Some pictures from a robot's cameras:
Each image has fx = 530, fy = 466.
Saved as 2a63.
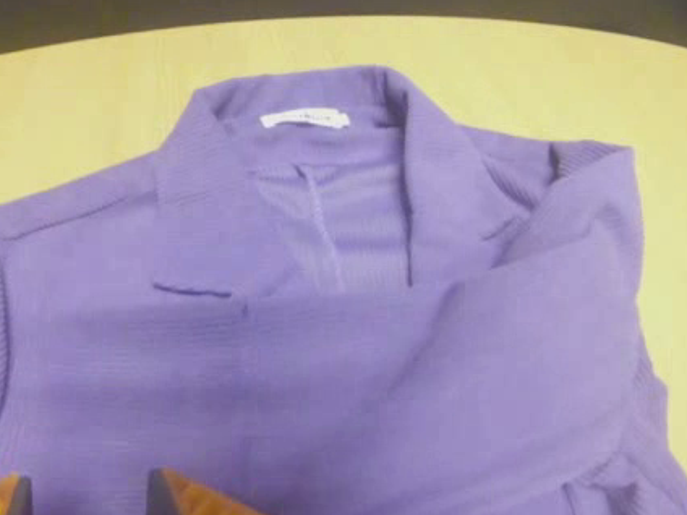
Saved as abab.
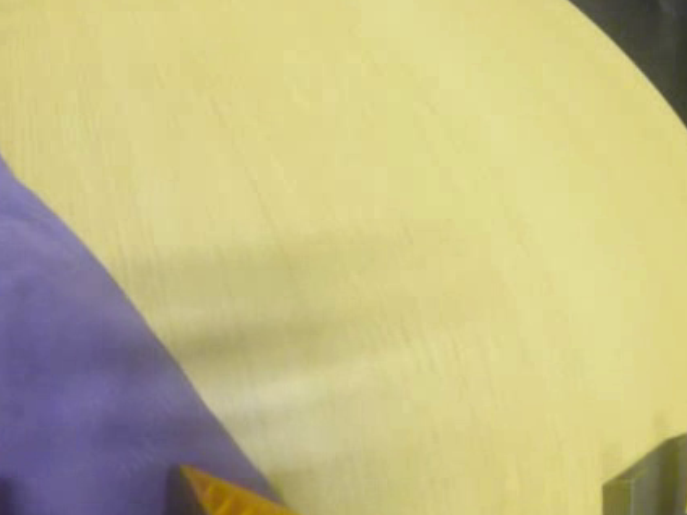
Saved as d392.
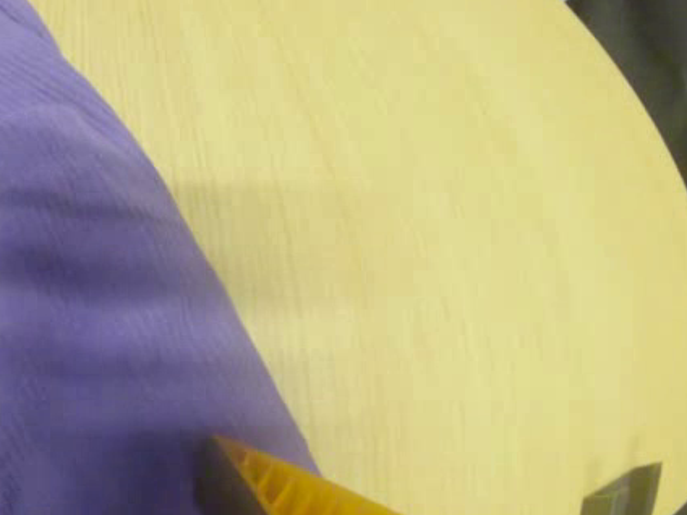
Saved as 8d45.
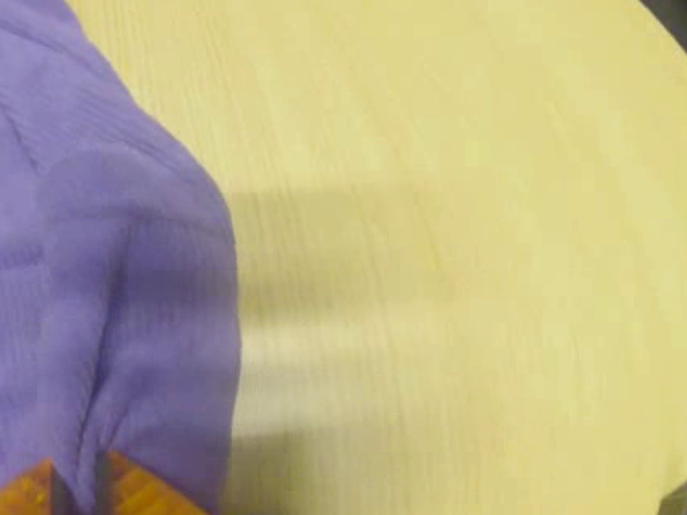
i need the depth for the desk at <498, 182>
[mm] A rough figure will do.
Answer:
227
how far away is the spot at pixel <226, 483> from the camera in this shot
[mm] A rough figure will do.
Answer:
147
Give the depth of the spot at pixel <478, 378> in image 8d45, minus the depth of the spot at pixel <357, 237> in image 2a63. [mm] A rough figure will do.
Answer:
-85
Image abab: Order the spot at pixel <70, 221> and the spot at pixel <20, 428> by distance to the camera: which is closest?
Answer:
spot at pixel <20, 428>
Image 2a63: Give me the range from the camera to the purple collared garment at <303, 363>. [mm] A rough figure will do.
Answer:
215
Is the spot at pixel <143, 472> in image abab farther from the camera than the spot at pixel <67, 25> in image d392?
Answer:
Nope
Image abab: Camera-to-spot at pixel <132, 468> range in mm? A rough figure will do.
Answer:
150
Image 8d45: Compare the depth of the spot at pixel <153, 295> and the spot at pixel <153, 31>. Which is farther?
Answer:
spot at pixel <153, 31>
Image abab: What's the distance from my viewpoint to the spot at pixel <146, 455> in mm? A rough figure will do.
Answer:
154
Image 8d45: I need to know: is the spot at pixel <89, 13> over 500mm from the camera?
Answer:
Nope
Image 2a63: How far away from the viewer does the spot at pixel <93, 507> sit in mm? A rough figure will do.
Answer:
160
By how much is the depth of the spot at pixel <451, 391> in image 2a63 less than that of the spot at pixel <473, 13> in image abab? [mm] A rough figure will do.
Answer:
139
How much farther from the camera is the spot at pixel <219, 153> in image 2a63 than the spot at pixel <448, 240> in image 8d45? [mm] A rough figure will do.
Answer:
62
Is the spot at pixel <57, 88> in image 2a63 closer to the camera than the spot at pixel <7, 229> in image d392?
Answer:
Nope
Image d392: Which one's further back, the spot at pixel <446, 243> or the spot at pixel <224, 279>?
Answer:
spot at pixel <446, 243>
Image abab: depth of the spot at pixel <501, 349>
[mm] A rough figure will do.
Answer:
220
